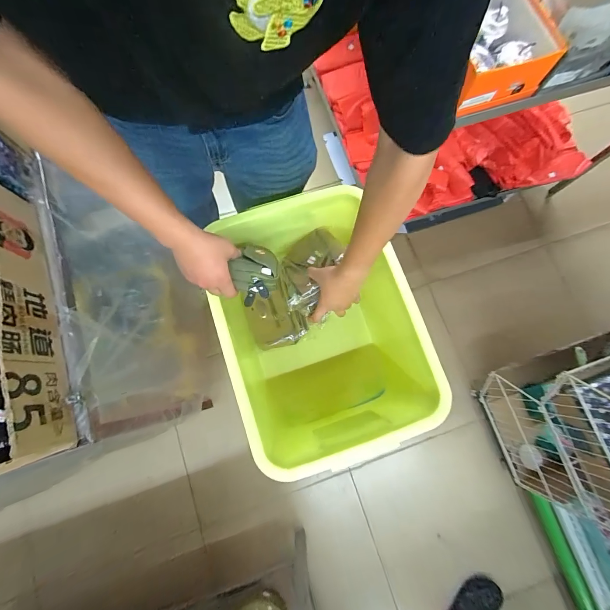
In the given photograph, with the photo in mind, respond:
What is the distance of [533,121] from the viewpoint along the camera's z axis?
1.247 metres

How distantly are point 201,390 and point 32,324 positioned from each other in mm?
582

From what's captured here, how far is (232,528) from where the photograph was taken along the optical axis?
3.814 ft

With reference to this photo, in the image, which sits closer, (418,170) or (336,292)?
(418,170)

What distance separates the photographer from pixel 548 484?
3.407 ft

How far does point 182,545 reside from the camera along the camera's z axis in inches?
49.04

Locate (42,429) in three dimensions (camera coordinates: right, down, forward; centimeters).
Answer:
(-39.3, 18.7, 46.4)

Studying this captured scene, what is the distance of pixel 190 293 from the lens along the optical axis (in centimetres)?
109.8

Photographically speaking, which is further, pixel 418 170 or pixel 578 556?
pixel 578 556

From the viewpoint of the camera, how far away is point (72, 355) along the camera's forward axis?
558 millimetres

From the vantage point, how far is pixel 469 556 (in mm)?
1230

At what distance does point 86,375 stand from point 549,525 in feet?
5.487

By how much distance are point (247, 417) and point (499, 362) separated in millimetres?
1427

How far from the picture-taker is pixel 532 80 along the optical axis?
656 mm

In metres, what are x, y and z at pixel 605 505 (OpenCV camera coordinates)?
(0.848, 0.567, 0.873)

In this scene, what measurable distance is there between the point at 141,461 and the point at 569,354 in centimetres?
193.3

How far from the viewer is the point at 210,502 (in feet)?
3.996

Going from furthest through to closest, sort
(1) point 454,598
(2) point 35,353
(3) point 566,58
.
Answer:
(1) point 454,598 → (3) point 566,58 → (2) point 35,353

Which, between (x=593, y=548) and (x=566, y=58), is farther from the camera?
(x=593, y=548)

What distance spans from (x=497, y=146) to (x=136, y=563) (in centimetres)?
224.5

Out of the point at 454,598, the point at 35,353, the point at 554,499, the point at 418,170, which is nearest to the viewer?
the point at 418,170

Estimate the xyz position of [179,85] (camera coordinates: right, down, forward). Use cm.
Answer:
(-18.7, -32.6, 45.9)

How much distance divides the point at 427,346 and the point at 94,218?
81.2cm
